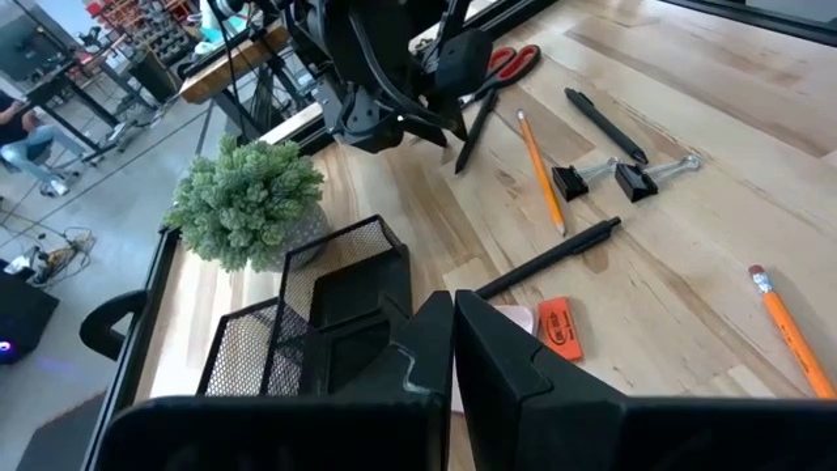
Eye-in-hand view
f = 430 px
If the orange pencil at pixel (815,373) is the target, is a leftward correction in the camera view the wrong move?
Yes
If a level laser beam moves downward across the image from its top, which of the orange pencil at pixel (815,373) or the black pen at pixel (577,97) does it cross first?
The black pen
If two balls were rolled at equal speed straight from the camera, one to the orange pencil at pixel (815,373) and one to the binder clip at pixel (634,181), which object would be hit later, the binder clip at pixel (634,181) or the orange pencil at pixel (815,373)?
The binder clip
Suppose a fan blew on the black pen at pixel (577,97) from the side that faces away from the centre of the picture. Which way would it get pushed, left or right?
Left
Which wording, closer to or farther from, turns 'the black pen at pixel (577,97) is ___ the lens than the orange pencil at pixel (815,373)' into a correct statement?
Farther from
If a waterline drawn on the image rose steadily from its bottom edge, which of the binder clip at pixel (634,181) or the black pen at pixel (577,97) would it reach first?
The binder clip
